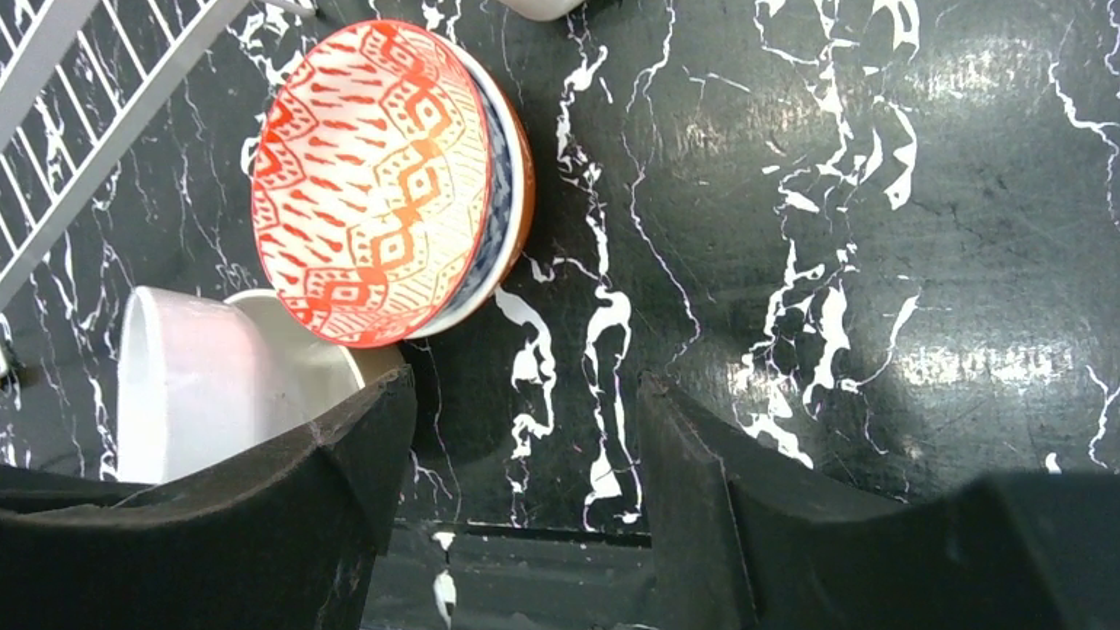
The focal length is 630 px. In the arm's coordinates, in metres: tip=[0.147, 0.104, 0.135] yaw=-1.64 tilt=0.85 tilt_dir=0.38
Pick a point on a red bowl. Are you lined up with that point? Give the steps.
Red bowl: at (370, 166)
Spot straight below the gripper: (665, 318)
Error right in the picture ≈ -0.124 m
Error up in the picture ≈ 0.065 m
Picture right, in the arm's axes = (cos(yaw), sin(yaw)) = (cos(-1.64), sin(-1.64)) = (-0.069, -0.998)
Picture up, in the arm's axes = (-sin(yaw), cos(yaw)) = (0.998, -0.069)
Move = error right * picture right + error up * picture up = -0.124 * (-0.069, -0.998) + 0.065 * (0.998, -0.069) = (0.073, 0.119) m
Target = tip + move = (0.147, 0.104) + (0.073, 0.119) = (0.220, 0.223) m
Length of the move = sqrt(0.073^2 + 0.119^2) = 0.140 m
Lined up (within 0.02 m)? 0.140 >= 0.02, so no
